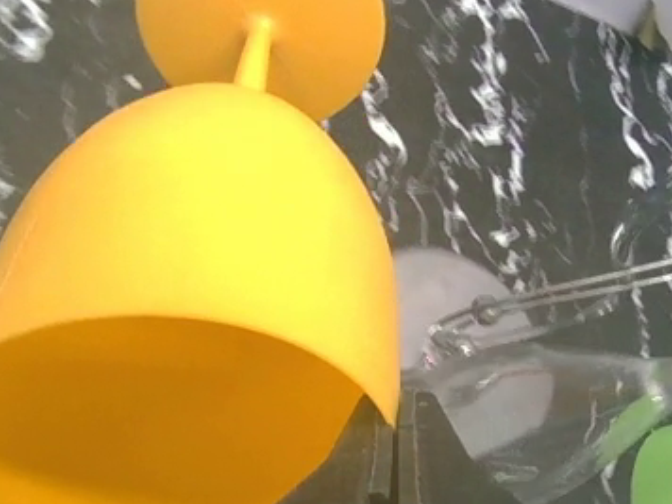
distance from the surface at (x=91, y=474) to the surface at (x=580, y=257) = 47 centimetres.
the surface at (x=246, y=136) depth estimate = 15 centimetres.
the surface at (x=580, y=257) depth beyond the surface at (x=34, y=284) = 44 centimetres.
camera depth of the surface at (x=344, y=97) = 26 centimetres.
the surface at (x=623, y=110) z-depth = 64 centimetres.
